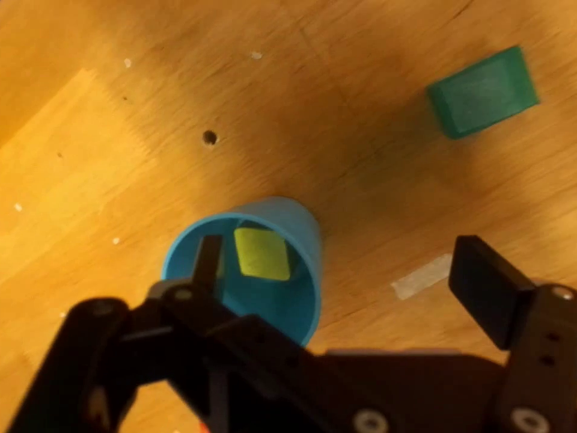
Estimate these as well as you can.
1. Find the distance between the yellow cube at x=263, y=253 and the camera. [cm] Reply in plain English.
From the viewpoint of this photo, the yellow cube at x=263, y=253 is 26.1 cm away.
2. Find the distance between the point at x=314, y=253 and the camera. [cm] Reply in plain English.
From the viewpoint of this photo, the point at x=314, y=253 is 21.1 cm away.
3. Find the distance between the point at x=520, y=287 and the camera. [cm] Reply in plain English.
From the viewpoint of this photo, the point at x=520, y=287 is 13.0 cm away.
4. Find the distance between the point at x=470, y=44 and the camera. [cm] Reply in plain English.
From the viewpoint of this photo, the point at x=470, y=44 is 22.8 cm away.
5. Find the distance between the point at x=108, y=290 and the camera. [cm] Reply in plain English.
From the viewpoint of this photo, the point at x=108, y=290 is 31.5 cm away.
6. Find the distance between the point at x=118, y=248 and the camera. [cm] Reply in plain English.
From the viewpoint of this photo, the point at x=118, y=248 is 30.4 cm away.
